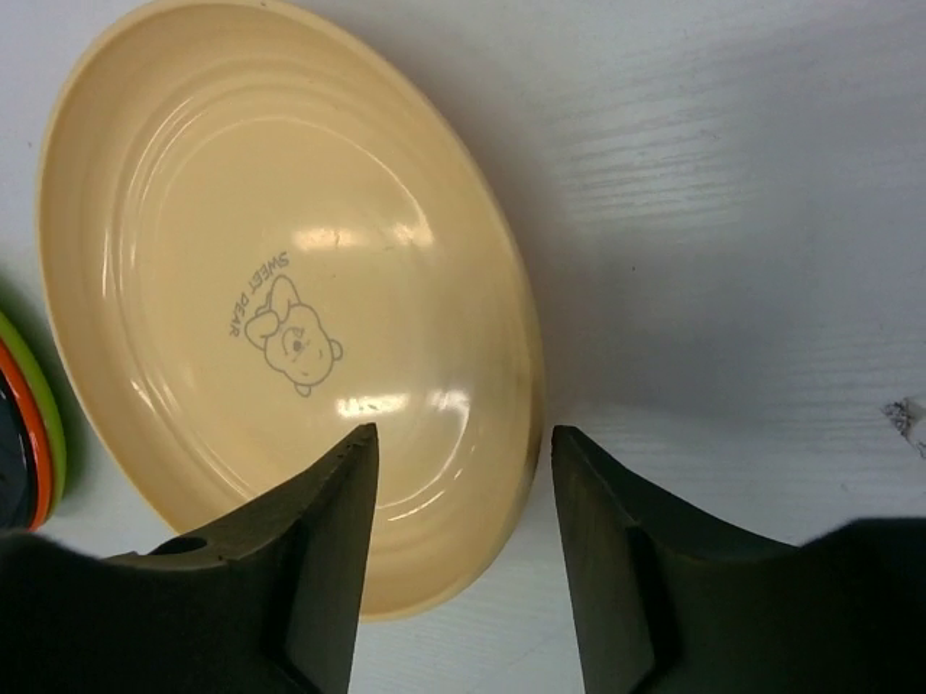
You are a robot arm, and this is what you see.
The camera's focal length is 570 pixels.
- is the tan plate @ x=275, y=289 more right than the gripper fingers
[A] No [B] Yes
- A
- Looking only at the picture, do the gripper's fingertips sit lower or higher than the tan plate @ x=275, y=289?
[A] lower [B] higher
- A
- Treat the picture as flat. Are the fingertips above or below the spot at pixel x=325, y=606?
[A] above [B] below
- A
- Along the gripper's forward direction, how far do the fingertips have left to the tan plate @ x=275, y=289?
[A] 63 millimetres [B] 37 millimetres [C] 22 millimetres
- A
